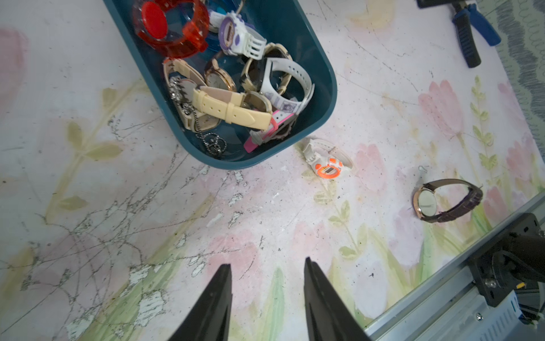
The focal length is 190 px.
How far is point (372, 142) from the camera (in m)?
0.282
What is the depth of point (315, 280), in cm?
8.0
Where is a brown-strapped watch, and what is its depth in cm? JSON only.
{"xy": [424, 203], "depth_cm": 28.5}
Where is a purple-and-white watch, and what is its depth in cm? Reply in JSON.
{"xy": [241, 40], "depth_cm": 17.6}
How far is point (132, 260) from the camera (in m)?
0.177
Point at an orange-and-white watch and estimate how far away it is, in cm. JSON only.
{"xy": [328, 160], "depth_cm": 22.0}
